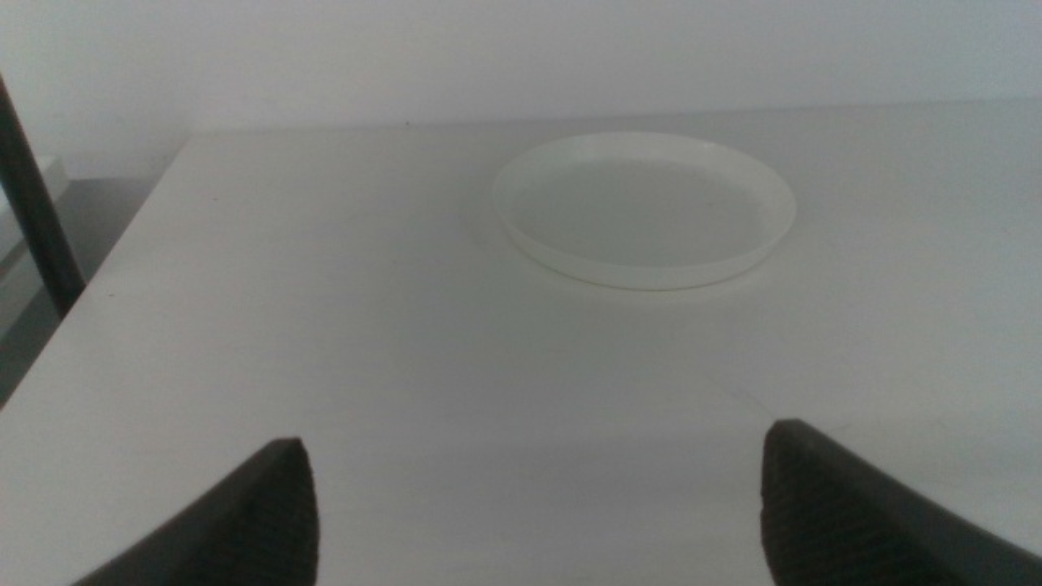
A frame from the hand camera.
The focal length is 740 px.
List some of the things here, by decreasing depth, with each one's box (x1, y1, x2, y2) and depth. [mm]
white round plate: [493, 132, 796, 290]; 477 mm
black metal pole: [0, 77, 85, 317]; 374 mm

